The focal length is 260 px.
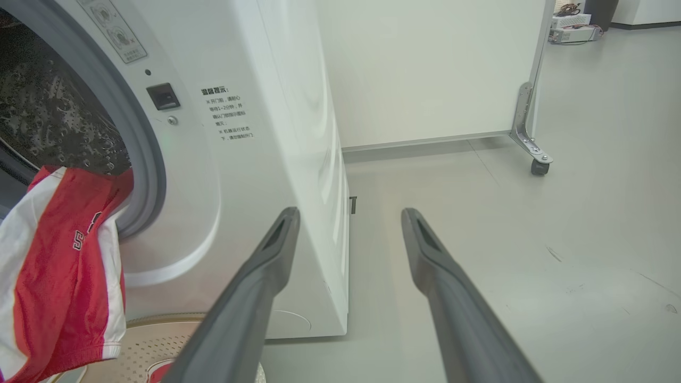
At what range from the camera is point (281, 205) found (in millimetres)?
286

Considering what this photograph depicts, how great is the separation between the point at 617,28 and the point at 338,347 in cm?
446.2

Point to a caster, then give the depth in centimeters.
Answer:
[537,164], 78.9 centimeters

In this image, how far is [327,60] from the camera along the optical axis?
0.785 m

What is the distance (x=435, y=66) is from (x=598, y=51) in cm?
222.7

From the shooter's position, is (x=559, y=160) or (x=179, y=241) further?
(x=559, y=160)

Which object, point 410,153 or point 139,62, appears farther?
point 410,153

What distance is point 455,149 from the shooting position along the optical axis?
1.030 meters

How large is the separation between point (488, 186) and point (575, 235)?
0.266 m

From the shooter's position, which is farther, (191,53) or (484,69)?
(484,69)

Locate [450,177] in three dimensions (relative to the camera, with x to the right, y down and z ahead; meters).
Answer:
(0.376, -0.117, 0.886)

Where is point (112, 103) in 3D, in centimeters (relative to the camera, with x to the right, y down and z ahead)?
(-21.3, -10.1, 23.3)

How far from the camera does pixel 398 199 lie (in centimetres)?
83.8

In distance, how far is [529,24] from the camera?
2.324ft

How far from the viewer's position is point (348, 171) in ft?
3.364

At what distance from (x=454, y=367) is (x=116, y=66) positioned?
1.042 feet

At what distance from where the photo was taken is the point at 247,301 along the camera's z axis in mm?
68

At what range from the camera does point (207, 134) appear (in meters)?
0.234
